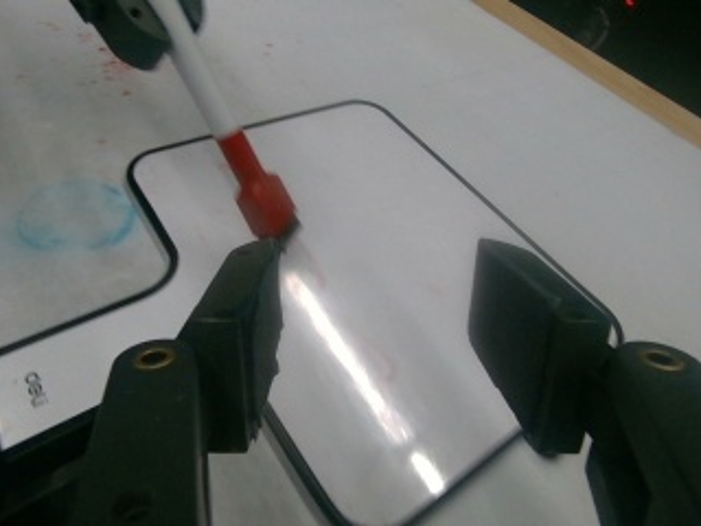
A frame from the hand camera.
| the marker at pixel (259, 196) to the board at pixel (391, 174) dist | 10.0 centimeters |
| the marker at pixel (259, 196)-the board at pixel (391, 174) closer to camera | the marker |
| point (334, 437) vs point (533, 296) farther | point (334, 437) |
